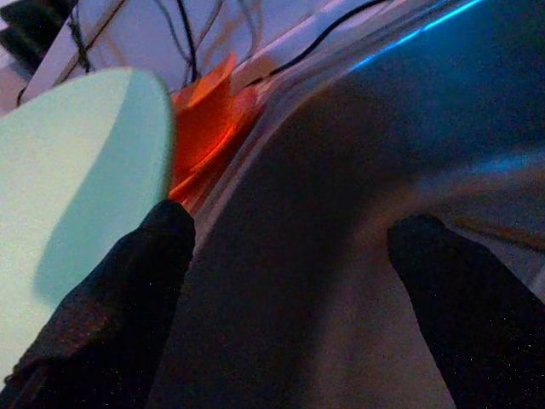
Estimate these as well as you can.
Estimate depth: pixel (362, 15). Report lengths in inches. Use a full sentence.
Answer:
Along the camera's viewing axis, pixel (362, 15) is 13.4 inches out.
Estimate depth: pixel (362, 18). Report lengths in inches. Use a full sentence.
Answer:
Along the camera's viewing axis, pixel (362, 18) is 13.4 inches out.
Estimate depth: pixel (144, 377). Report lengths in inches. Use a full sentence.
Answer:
Along the camera's viewing axis, pixel (144, 377) is 2.5 inches out.
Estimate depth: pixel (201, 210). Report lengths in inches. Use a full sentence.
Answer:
Along the camera's viewing axis, pixel (201, 210) is 11.0 inches out.
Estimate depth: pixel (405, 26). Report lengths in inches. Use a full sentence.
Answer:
Along the camera's viewing axis, pixel (405, 26) is 10.7 inches out.
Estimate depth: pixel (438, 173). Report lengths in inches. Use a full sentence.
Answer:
Along the camera's viewing axis, pixel (438, 173) is 13.1 inches out.
